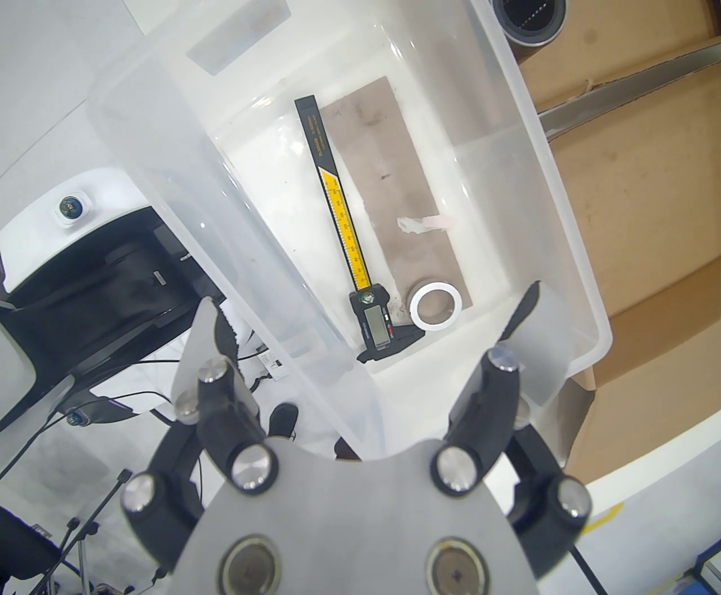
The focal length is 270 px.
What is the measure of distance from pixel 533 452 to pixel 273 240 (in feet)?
0.742

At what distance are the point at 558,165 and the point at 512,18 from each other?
0.419ft

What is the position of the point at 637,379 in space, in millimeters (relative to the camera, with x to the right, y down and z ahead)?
(259, 86, 235)

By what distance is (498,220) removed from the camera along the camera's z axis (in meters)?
0.225

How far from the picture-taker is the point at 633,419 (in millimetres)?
300

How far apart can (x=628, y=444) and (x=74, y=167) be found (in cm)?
143.5

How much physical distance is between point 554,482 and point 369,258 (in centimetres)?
20.3

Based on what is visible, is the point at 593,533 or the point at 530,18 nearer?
the point at 530,18

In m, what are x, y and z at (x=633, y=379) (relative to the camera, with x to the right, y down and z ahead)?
(0.251, 0.085, 0.232)

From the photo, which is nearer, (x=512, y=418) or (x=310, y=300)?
(x=512, y=418)

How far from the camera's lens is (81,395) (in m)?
0.654

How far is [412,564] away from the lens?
0.045 m

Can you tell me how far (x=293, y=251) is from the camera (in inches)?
9.60

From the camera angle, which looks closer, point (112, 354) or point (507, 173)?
point (507, 173)

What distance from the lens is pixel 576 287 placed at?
0.173 m

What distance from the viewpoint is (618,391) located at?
240 millimetres

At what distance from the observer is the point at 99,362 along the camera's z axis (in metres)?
0.661

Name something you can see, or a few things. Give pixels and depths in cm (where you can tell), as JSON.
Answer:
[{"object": "black-and-yellow digital caliper", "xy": [338, 226], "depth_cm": 23.0}, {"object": "clear plastic tub", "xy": [563, 215]}]
